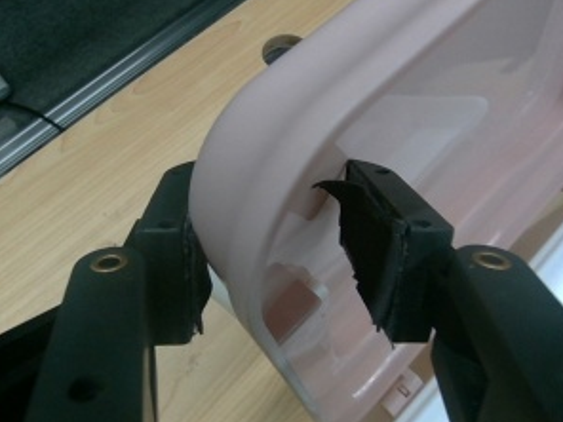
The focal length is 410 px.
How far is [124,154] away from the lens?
0.370m

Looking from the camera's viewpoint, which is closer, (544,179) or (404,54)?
(404,54)

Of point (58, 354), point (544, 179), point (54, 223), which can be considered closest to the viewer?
point (58, 354)

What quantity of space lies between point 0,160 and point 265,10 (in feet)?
3.447

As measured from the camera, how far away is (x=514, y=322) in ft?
0.210

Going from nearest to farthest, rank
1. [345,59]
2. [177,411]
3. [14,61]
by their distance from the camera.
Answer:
[345,59]
[177,411]
[14,61]

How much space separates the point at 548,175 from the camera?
0.710 ft

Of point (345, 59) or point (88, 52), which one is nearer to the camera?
point (345, 59)

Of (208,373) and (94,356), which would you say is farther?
(208,373)

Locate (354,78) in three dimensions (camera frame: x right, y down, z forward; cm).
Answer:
(1.4, -2.5, 7.9)

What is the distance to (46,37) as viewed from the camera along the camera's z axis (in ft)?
4.344

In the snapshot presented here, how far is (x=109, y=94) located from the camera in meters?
1.231

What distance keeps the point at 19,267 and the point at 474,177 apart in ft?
1.107

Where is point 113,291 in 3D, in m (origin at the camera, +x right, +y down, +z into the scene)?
(-0.028, 0.013, 0.066)

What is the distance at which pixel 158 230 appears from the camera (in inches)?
3.20

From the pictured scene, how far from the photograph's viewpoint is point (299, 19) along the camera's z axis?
44.0 centimetres

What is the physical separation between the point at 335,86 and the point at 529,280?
1.89 inches

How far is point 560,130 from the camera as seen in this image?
8.54 inches

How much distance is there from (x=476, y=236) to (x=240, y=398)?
0.190 m

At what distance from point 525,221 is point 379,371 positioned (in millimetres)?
106

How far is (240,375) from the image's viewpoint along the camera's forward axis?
0.296 metres

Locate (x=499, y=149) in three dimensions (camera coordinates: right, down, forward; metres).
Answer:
(0.109, -0.031, 0.216)

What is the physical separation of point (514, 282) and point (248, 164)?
0.051 m
